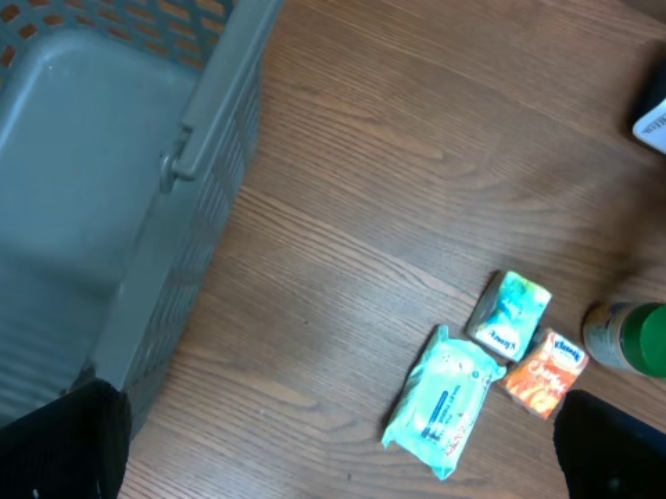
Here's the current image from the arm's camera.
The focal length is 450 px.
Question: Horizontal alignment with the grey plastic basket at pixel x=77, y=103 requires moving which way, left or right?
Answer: The grey plastic basket at pixel x=77, y=103? left.

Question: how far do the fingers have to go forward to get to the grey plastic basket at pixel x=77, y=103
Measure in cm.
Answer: Something like 37.1 cm.

